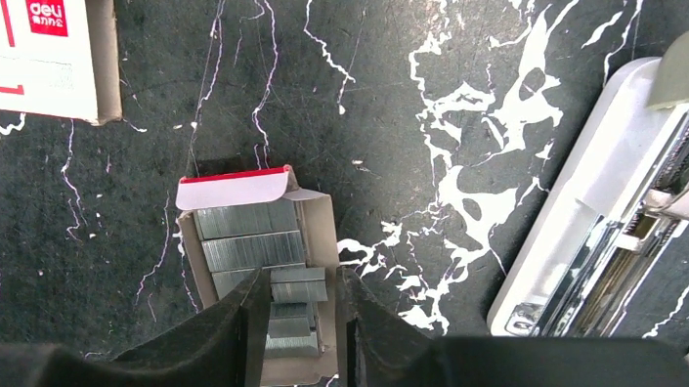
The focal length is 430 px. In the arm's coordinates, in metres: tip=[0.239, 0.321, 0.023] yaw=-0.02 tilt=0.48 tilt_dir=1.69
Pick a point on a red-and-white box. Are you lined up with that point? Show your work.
Red-and-white box: pixel (12, 47)
Spot straight below the gripper: (300, 274)
Offset right in the image ≈ -0.076 m
Offset up in the image ≈ 0.076 m
Image right, in the arm's axes = (cos(yaw), sin(yaw)) = (cos(-0.02), sin(-0.02)) = (1.000, -0.020)
Image up, in the arm's axes = (-sin(yaw), cos(yaw)) = (0.020, 1.000)
Move = offset right * image right + offset up * image up = -0.076 * (1.000, -0.020) + 0.076 * (0.020, 1.000) = (-0.074, 0.078) m
New position = tip + move = (0.239, 0.321) + (-0.074, 0.078) = (0.165, 0.399) m
Length of the move = sqrt((-0.074)^2 + 0.078^2) = 0.108 m
Lined up (within 0.02 m)? 0.108 >= 0.02, so no
